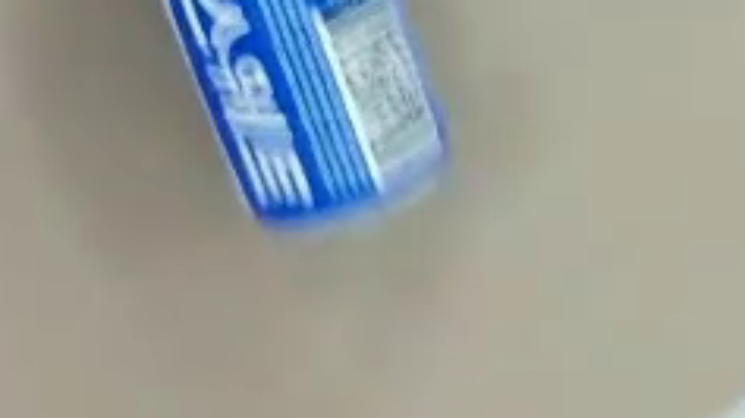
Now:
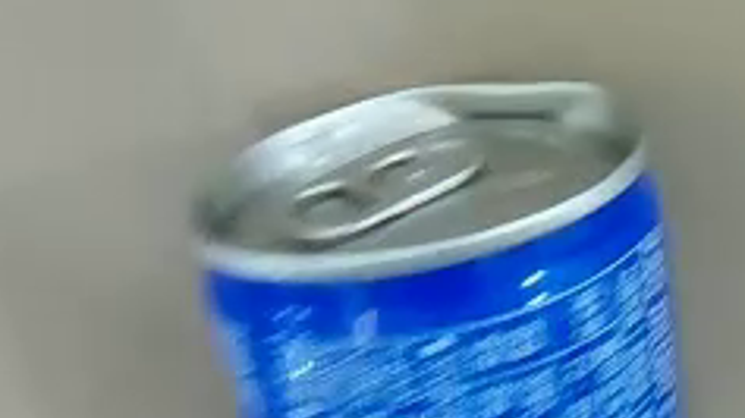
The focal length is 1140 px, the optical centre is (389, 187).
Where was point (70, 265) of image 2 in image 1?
out of view
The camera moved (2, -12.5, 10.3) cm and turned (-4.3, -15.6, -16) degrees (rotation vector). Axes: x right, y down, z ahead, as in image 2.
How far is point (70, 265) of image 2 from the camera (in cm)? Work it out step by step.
Same point in image 1: out of view, so can't triangulate
Depth by eye ≈ 16.5 cm
